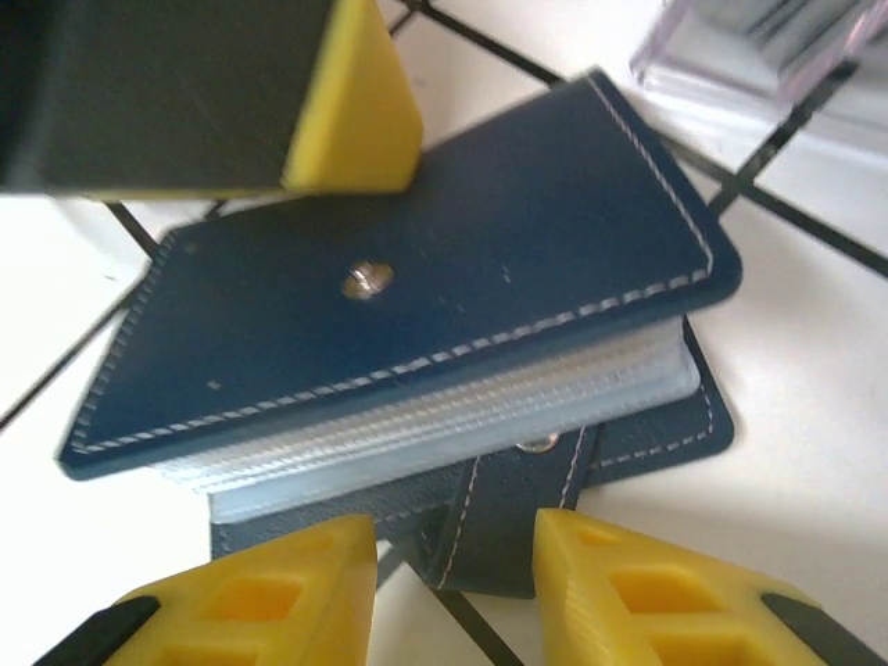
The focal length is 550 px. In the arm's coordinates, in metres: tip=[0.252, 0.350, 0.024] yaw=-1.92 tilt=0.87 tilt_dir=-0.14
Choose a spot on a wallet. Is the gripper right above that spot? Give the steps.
Wallet: at (322, 354)
Where the gripper would land: (465, 542)
Error right in the picture ≈ -0.015 m
Error up in the picture ≈ 0.027 m
Picture right, in the arm's axes = (cos(yaw), sin(yaw)) = (cos(-1.92), sin(-1.92)) = (-0.342, -0.940)
Picture up, in the arm's axes = (-sin(yaw), cos(yaw)) = (0.940, -0.342)
Move = error right × picture right + error up × picture up = -0.015 × (-0.342, -0.940) + 0.027 × (0.940, -0.342) = (0.031, 0.005) m
Goal = tip + move = (0.252, 0.350) + (0.031, 0.005) = (0.283, 0.355) m
Distance to move = √(0.031² + 0.005²) = 0.031 m
Lined up (within 0.02 m)? 0.031 ≥ 0.02, so no
